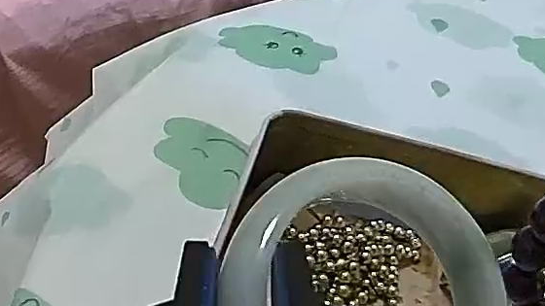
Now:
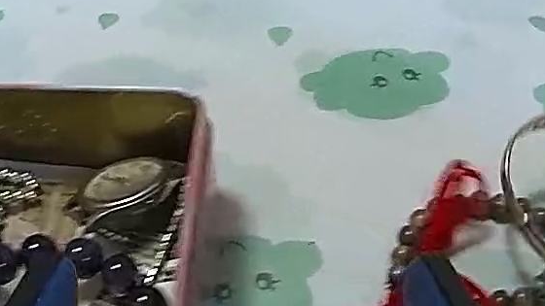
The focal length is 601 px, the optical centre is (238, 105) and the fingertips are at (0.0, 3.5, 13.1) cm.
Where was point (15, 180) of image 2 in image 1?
[401, 235]
